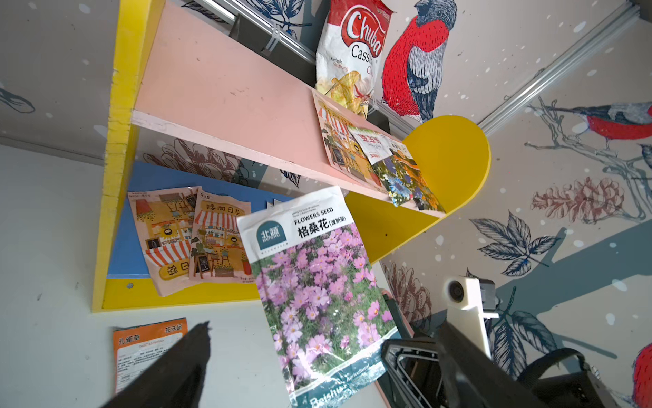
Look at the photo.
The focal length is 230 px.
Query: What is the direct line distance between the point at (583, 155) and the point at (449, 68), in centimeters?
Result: Straight line: 41.3 centimeters.
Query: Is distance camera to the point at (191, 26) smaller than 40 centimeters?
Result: yep
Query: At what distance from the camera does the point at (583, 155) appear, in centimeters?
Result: I'd estimate 61.7 centimeters.
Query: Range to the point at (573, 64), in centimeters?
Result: Estimated at 65.6 centimeters.
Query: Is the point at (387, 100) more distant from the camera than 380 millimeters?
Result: yep
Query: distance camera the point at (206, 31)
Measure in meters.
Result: About 0.277 meters from the camera.
